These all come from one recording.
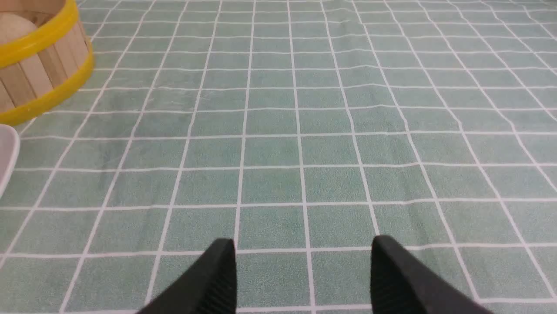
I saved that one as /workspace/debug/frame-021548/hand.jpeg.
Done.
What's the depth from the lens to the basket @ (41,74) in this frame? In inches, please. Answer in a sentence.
The camera is separated from the basket @ (41,74) by 13.9 inches.

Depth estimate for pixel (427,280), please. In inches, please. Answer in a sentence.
The camera is separated from pixel (427,280) by 3.5 inches.

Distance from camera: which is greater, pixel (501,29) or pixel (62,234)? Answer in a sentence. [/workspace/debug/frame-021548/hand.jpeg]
From the camera's viewpoint, the farther of pixel (501,29) and pixel (62,234) is pixel (501,29).

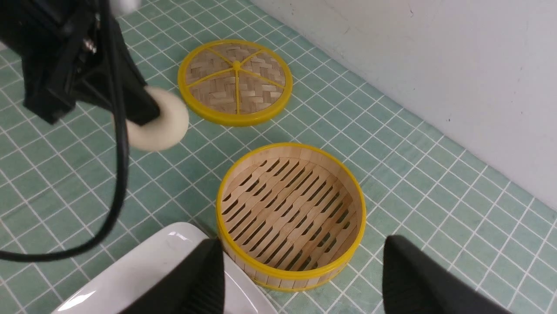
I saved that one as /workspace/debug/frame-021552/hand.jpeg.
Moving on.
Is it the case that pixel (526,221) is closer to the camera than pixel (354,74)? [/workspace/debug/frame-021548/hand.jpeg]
yep

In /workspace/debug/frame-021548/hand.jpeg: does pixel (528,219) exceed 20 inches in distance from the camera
nope

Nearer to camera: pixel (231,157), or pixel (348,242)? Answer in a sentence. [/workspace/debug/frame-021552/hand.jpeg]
For pixel (231,157) versus pixel (348,242), closer to the camera is pixel (348,242).

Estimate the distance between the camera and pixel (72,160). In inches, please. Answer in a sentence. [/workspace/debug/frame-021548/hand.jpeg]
Pixel (72,160) appears at a camera distance of 12.6 inches.

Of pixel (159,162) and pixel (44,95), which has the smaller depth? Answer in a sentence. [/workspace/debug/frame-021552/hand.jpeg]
Of pixel (159,162) and pixel (44,95), nearest the camera position is pixel (44,95).

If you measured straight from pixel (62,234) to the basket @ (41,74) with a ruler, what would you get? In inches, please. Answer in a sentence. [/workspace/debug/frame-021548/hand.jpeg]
Between pixel (62,234) and the basket @ (41,74), the distance is 6.6 inches.

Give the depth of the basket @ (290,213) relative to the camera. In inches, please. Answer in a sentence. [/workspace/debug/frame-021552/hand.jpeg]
Looking through the camera, the basket @ (290,213) is about 24.2 inches away.

